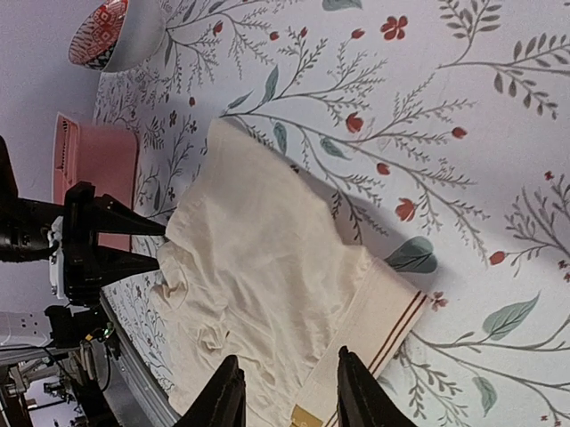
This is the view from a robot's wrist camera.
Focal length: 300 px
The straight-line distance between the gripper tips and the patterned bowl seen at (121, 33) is 0.334 m.
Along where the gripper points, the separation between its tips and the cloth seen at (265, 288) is 0.105 m.
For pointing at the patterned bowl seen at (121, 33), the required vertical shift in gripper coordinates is up.
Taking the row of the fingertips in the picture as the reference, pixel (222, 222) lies above it.
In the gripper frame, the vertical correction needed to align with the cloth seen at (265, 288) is 0.052 m down.
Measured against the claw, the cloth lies left.
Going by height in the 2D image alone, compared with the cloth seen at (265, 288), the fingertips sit lower.
